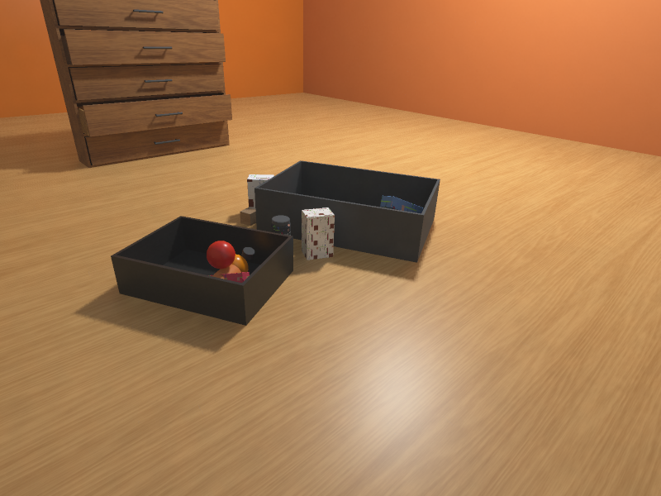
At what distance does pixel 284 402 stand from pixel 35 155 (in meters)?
2.34

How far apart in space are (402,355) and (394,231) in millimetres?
493

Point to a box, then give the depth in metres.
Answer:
(317, 233), 1.356 metres

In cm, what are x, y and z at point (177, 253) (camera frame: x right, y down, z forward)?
(-50.3, 1.8, 138.4)

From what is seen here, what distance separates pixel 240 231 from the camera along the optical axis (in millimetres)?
1318

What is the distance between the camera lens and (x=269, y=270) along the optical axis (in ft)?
3.78

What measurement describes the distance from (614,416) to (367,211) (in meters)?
0.83

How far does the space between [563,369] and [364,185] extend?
1043 mm

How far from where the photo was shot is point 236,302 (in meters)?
1.05

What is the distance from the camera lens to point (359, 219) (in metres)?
1.40

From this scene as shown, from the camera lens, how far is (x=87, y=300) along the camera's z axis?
1.15m

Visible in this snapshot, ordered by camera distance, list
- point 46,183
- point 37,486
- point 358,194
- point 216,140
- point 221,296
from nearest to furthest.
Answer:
point 37,486 → point 221,296 → point 358,194 → point 46,183 → point 216,140

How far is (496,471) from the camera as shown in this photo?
73.3 centimetres

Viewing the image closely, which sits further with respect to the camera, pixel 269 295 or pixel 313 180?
pixel 313 180

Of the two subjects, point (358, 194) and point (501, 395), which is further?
point (358, 194)

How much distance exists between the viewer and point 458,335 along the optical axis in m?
1.06

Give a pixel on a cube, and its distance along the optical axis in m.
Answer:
(248,217), 1.604 m

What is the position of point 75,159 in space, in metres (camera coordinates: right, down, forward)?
(-1.415, -0.493, 2.340)

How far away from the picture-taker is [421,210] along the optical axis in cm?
151.5
